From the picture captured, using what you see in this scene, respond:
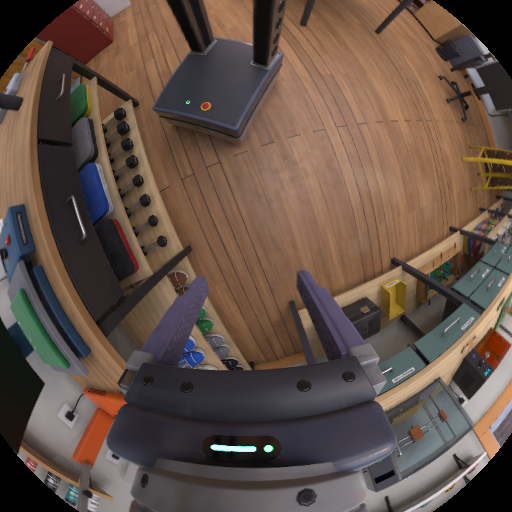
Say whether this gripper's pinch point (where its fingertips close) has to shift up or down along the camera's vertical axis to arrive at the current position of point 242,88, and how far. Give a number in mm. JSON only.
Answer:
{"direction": "up", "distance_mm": 789}

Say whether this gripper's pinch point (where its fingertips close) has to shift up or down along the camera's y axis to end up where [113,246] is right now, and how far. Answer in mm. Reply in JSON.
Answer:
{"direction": "up", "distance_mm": 59}

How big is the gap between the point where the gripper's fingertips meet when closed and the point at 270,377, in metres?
0.12

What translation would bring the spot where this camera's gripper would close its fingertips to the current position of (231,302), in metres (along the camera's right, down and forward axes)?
(-0.161, 0.289, 1.060)

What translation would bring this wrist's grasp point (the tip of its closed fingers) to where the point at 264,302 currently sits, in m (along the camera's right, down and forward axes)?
(0.061, 0.288, 1.062)

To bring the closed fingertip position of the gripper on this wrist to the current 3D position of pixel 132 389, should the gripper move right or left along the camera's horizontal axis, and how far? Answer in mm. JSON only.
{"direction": "left", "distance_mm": 38}

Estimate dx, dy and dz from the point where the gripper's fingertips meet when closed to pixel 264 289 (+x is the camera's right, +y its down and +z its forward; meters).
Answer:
(0.059, 0.193, 1.032)

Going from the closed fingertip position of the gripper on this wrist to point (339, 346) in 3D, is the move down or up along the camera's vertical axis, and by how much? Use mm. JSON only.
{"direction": "down", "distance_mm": 18}

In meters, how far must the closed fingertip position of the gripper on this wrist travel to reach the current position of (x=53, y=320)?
0.52

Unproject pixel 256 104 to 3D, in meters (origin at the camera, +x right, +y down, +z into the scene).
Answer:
(0.002, -0.750, 0.717)

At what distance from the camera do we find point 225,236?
1.09m

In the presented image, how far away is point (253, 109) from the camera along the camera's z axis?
726 millimetres

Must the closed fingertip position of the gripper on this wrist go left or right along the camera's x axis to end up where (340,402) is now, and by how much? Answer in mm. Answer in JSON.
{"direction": "right", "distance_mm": 28}

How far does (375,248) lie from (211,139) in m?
1.27

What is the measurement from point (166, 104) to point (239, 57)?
435 millimetres

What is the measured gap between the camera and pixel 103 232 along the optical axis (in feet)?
1.76

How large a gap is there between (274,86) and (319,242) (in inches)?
40.60

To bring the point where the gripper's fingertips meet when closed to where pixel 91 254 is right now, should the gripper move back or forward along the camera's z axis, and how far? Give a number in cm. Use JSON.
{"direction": "forward", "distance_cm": 20.4}

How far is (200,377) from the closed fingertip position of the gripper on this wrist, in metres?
0.12

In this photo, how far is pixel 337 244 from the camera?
1113 millimetres
